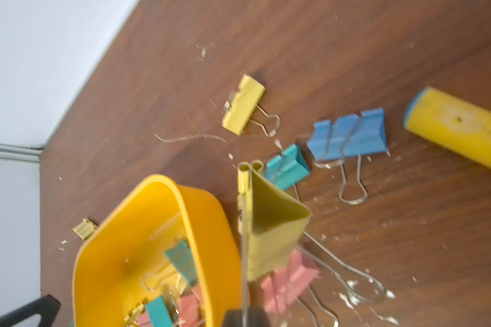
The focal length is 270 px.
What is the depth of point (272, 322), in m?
0.226
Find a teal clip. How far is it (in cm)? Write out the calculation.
Pixel: (285, 170)
Edges: (277, 155), (295, 183)
Size in pixels = √((295 - 277)² + (183 - 155)²) = 33 px
True size ≈ 2.8 cm
Depth = focal length × true size / size in pixels = 270 × 2.8 / 33 = 22.9 cm
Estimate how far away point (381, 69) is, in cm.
19.6
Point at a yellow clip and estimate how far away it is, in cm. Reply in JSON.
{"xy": [243, 100], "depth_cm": 26.2}
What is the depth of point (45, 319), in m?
0.222
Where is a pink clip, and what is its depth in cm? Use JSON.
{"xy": [304, 271], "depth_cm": 19.8}
